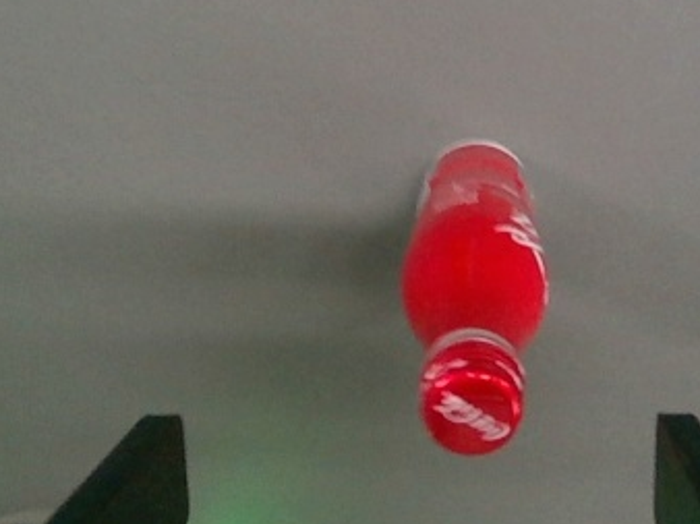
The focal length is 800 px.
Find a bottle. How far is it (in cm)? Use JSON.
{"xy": [473, 274], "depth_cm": 23.7}
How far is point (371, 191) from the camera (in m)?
0.382
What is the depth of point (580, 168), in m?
0.379
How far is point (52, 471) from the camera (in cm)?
42.3
